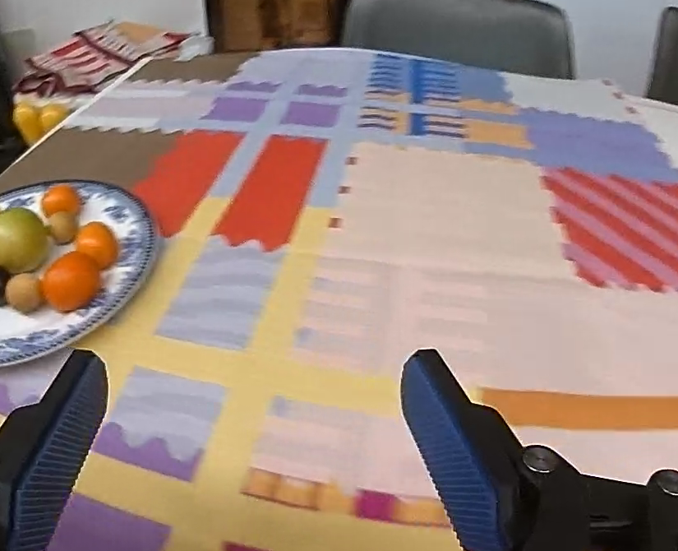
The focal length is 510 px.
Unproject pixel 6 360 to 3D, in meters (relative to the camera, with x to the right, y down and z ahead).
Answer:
(-0.194, 0.056, 0.253)

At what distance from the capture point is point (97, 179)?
0.436 metres

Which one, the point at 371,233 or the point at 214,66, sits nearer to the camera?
the point at 371,233

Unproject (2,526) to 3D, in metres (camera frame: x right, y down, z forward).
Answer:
(-0.051, 0.042, 0.060)

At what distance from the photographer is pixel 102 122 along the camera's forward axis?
20.82 inches

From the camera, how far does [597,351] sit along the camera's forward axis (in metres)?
0.301

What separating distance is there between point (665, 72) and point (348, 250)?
0.801m

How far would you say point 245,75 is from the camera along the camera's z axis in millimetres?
640

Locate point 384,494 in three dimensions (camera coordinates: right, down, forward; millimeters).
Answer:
(25, 108, 234)

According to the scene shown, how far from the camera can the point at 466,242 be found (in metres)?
0.381

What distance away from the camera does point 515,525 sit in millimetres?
73

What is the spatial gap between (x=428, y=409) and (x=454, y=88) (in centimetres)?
59.6

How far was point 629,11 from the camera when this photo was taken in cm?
96.9

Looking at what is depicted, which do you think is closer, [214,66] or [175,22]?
[214,66]

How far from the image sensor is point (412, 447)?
254 mm

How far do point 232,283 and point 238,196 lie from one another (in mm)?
107

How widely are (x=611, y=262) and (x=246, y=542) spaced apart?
1.076 feet

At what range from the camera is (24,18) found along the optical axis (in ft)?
5.116

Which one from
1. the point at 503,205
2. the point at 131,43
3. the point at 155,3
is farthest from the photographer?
the point at 155,3

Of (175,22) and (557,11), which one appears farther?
(175,22)

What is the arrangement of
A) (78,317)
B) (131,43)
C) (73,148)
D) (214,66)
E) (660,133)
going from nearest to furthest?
1. (78,317)
2. (73,148)
3. (660,133)
4. (214,66)
5. (131,43)

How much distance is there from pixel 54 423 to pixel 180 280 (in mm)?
265

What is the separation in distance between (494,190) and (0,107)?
199.8 cm
